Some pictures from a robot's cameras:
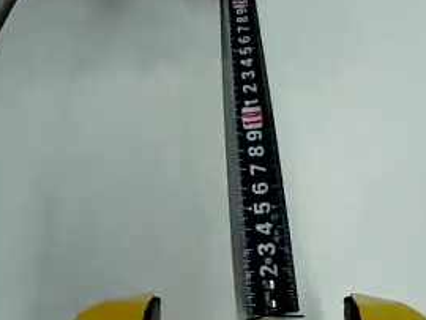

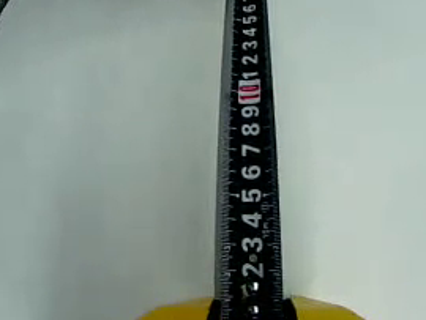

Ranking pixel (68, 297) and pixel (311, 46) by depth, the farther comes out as pixel (311, 46).
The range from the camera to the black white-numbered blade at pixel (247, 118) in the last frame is 5.7 in.
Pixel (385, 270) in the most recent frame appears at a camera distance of 5.0 in.
